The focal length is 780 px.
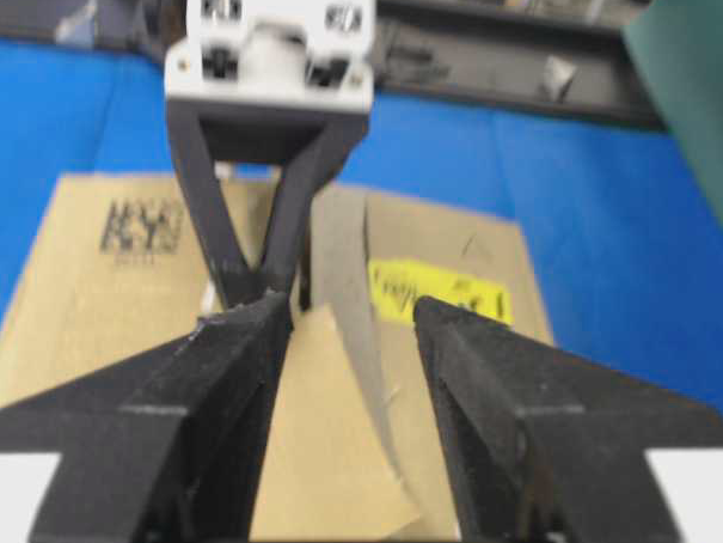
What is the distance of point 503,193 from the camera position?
0.560 metres

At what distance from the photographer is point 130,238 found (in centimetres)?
30.3

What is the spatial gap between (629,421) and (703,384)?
0.402 meters

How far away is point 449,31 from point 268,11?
0.538 m

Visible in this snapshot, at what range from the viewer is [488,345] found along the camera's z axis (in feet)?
0.407

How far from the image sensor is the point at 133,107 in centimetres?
55.4

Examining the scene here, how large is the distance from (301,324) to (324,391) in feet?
0.101

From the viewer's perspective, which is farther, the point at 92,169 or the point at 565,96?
the point at 565,96

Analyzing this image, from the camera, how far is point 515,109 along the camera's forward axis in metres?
0.647

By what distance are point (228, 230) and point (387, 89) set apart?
1.388 ft

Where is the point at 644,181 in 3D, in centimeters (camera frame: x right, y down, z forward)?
(22.0, -7.0, 60.6)

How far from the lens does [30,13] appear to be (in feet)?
2.048

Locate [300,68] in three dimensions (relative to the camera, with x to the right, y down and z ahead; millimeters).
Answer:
(-20, -66, 255)

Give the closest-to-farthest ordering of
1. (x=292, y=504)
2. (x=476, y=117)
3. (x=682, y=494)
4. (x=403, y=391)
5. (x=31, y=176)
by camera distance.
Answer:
(x=682, y=494), (x=292, y=504), (x=403, y=391), (x=31, y=176), (x=476, y=117)

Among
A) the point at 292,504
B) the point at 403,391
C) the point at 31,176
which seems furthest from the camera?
the point at 31,176

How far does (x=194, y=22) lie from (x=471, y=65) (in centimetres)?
50.3

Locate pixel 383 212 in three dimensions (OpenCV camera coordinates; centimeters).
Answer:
(0.9, -2.6, 34.0)

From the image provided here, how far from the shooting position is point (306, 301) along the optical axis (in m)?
0.299

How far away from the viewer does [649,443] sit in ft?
0.288

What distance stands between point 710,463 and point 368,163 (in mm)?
484

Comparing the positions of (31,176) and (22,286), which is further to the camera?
(31,176)

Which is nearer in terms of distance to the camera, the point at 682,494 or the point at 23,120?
the point at 682,494

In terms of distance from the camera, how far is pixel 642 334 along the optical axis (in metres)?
0.479
